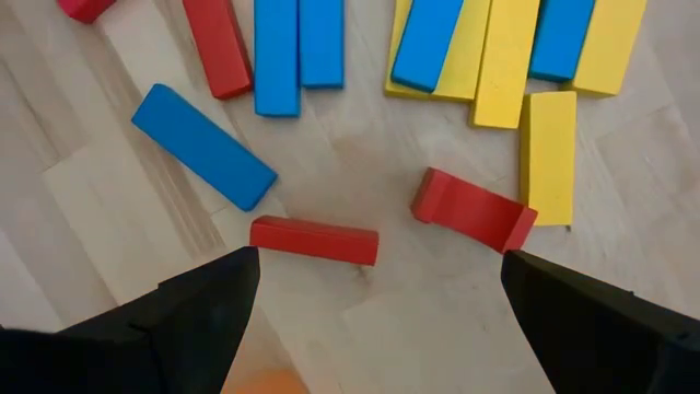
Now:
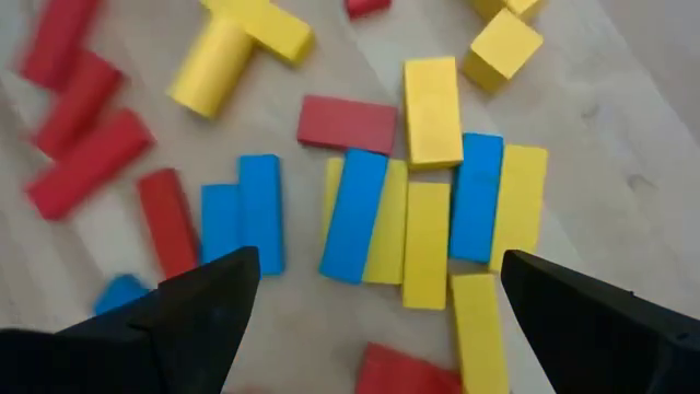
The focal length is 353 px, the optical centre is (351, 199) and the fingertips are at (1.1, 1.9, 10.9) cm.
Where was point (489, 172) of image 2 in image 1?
out of view
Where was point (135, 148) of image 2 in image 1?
out of view
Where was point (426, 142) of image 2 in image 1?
out of view
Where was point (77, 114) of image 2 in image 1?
out of view
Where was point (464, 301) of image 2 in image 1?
[539, 121]
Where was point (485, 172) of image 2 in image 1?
out of view
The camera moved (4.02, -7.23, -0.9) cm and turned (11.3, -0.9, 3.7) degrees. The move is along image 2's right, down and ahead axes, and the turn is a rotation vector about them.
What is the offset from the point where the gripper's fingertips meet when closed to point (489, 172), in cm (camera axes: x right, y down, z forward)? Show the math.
In image 1: out of view, so can't triangulate
Depth by eye ≈ 21.1 cm
Right of the camera = (x − centre x) × depth ÷ focal length = (489 − 351) × 21.1 ÷ 353 = 8.2 cm
Down from the camera = (y − centre y) × depth ÷ focal length = (172 − 199) × 21.1 ÷ 353 = -1.6 cm
Offset = (right, down, depth) − fingertips = (8.2, -1.6, 21.1) − (1.1, 1.9, 10.9) = (7.1, -3.5, 10.2) cm
Between the fingers? no
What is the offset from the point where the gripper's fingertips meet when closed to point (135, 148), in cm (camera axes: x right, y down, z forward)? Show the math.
In image 1: out of view, so can't triangulate
Depth by eye ≈ 23.8 cm
Right of the camera ≈ -14.8 cm
Down from the camera ≈ -3.5 cm
Offset = (right, down, depth) − fingertips = (-14.8, -3.5, 23.8) − (1.1, 1.9, 10.9) = (-15.9, -5.4, 12.9) cm
Between the fingers? no
